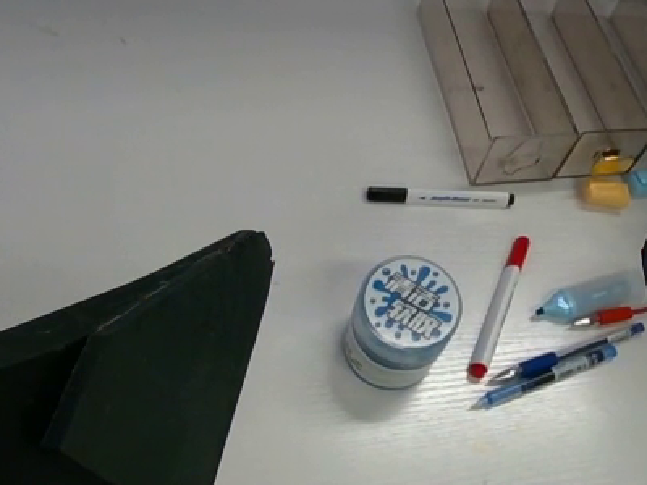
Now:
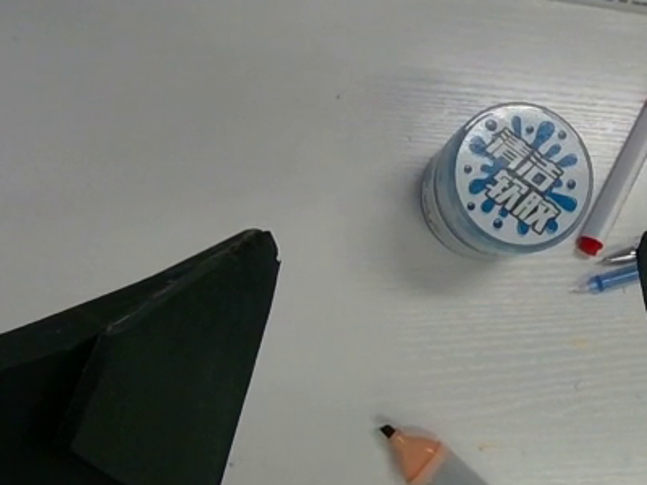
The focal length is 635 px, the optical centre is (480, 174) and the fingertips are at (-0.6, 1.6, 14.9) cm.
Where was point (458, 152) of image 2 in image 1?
[365, 291]
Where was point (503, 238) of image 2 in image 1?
[403, 343]
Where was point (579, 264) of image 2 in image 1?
[472, 385]
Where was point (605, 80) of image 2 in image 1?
[473, 253]
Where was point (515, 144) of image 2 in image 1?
[404, 282]
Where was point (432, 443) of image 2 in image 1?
out of view
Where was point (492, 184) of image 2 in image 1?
[391, 309]
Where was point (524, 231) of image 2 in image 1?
[417, 338]
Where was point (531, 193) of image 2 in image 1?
[419, 312]
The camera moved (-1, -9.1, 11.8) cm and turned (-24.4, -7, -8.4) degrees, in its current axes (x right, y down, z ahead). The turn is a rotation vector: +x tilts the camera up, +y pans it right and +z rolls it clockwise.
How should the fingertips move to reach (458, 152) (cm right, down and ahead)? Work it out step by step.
In image 1: (365, 291)
Lens distortion: small
Without the rotation = (365, 291) rotated by (24.4, 7, 8.4) degrees = (448, 4)
Parallax in y = 4 − 152 = -148 px
Pixels from centre = 4 − 174 = -170 px
Depth = (focal length × move down − pixels from centre × move ahead) / parallax = (635 × (-9.1) − (-170) × 11.8) / (-148) = (-5778.5 − (-2006)) / (-148) = -3772.5 / (-148) = 25.5 cm
Right of the camera = (x − centre x) × depth / focal length = (458 − 480) × 25.5 / 635 = -0.9 cm
Down from the camera = (y − centre y) × depth / focal length = (152 − 174) × 25.5 / 635 = -0.9 cm
From the fingertips = (right, down, depth) − fingertips = (-0.9, -0.9, 25.5) − (-0.6, 1.6, 14.9) = (-0.3, -2.5, 10.6) cm
Between the fingers? no
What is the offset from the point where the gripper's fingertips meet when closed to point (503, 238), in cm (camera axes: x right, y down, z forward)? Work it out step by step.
In image 1: (403, 343)
Lens distortion: small
Without the rotation = (403, 343) rotated by (24.4, 7, 8.4) degrees = (479, 61)
Parallax in y = 61 − 238 = -177 px
Pixels from centre = 61 − 174 = -113 px
Depth = (focal length × move down − pixels from centre × move ahead) / parallax = (635 × (-9.1) − (-113) × 11.8) / (-177) = (-5778.5 − (-1333.4)) / (-177) = -4445.1 / (-177) = 25.1 cm
Right of the camera = (x − centre x) × depth / focal length = (503 − 480) × 25.1 / 635 = 0.9 cm
Down from the camera = (y − centre y) × depth / focal length = (238 − 174) × 25.1 / 635 = 2.5 cm
From the fingertips = (right, down, depth) − fingertips = (0.9, 2.5, 25.1) − (-0.6, 1.6, 14.9) = (1.5, 0.9, 10.2) cm
Between the fingers? no
